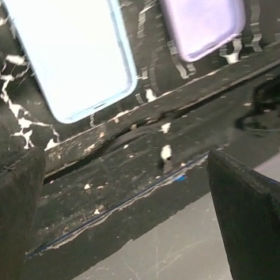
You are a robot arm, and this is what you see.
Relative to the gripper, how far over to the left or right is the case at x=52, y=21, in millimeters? Should be 54 millimeters left.
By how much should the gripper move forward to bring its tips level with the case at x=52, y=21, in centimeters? 11.6 centimeters ahead.
